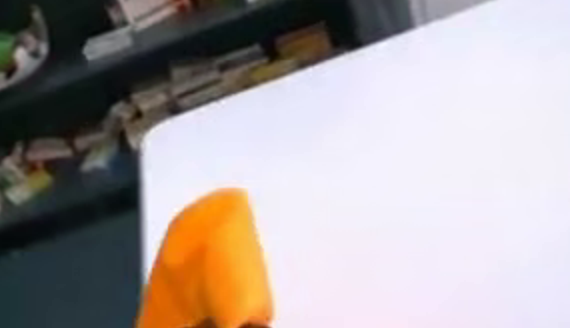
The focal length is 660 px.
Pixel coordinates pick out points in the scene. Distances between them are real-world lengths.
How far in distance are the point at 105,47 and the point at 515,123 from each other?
4.379 feet

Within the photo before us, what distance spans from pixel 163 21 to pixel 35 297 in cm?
82.0

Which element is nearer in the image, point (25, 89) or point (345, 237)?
point (345, 237)

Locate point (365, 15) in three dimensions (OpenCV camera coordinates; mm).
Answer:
(218, -421, 1937)

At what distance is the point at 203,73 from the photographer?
1.873 m

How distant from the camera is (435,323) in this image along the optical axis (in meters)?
0.381

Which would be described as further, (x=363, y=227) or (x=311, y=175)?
(x=311, y=175)

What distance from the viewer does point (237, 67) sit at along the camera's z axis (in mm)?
1899

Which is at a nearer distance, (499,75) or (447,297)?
(447,297)

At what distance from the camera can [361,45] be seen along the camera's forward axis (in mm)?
1997

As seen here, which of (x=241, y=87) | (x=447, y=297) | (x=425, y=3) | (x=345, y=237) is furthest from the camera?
(x=241, y=87)

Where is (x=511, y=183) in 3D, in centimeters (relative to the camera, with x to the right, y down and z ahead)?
(14.3, 1.3, 45.1)

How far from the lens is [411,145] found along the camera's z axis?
0.509 metres

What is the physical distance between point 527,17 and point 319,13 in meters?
1.382

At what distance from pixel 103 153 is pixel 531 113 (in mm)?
1585

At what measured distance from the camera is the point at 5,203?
187.0 centimetres

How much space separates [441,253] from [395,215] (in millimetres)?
46

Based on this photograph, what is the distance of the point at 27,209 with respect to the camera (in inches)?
72.23

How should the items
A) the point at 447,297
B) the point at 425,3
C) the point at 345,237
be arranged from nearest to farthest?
the point at 447,297, the point at 345,237, the point at 425,3

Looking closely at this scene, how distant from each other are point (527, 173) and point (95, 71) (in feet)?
4.360

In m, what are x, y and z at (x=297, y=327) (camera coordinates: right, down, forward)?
(0.006, 0.099, 0.403)

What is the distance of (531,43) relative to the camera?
566 mm

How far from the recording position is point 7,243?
1.930 m
